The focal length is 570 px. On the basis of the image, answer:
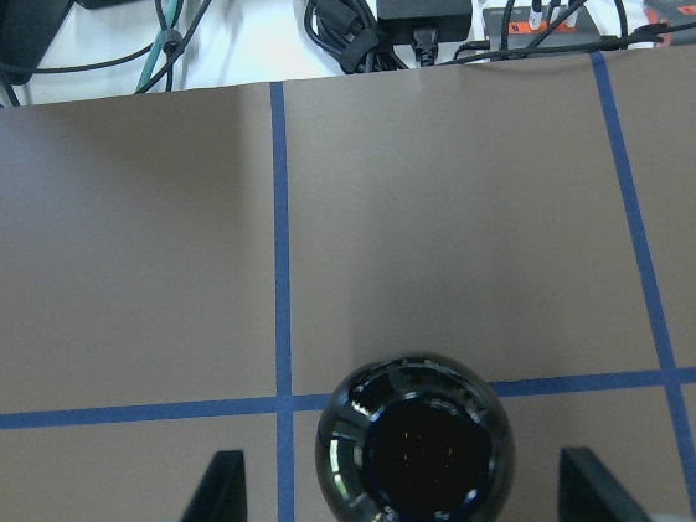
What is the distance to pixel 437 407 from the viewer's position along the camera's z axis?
18.2cm

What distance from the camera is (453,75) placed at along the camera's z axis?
0.429m

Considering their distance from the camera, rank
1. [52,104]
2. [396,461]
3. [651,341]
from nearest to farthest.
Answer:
[396,461] → [651,341] → [52,104]

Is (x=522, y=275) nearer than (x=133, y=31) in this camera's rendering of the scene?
Yes

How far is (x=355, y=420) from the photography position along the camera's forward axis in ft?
0.614

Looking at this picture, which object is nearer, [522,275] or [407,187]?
[522,275]

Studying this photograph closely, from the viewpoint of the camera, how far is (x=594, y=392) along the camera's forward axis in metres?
0.352

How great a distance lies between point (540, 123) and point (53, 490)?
405mm

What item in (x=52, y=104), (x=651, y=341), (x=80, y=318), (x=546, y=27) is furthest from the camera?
(x=546, y=27)

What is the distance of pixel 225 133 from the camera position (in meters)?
0.427

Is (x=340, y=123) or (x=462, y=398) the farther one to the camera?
(x=340, y=123)

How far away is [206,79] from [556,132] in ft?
1.028

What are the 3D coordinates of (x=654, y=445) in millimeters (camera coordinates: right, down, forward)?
(183, 111, 340)

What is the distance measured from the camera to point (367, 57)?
48.5 centimetres

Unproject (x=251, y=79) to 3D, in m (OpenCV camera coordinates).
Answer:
(-0.088, -0.166, 0.525)

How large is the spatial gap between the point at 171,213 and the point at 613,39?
0.396 meters

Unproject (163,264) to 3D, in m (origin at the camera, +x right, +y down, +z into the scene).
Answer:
(-0.128, 0.003, 0.399)

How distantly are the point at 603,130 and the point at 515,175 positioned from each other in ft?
0.239

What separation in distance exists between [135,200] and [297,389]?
0.594 ft

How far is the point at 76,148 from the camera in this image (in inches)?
17.01

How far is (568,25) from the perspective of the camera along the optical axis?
48.3cm

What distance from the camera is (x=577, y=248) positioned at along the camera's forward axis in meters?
0.381

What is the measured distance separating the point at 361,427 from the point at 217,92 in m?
0.329
